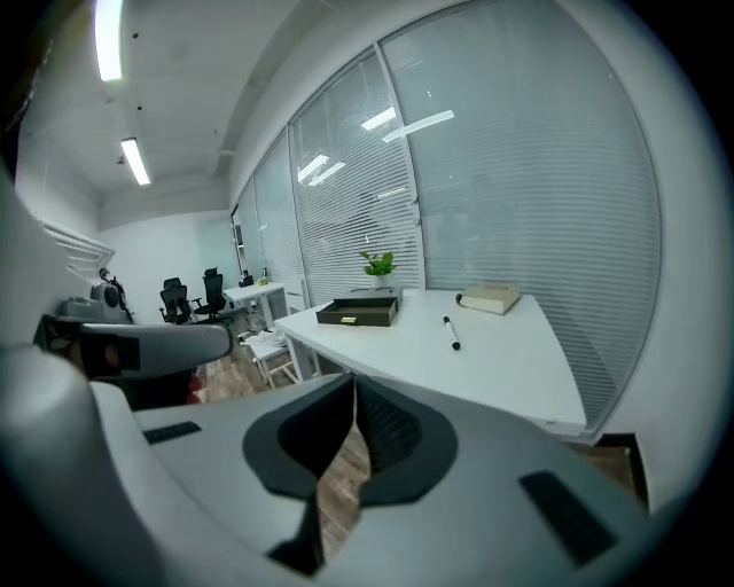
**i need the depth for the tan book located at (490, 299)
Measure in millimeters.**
around 442 millimeters

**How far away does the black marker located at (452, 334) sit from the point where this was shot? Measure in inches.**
around 13.7 inches

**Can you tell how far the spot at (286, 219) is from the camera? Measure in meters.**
around 1.552 meters

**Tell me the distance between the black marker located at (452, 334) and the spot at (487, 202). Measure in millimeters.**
around 594 millimeters

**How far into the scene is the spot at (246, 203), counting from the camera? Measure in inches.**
around 91.7 inches

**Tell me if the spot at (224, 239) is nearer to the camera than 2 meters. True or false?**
false

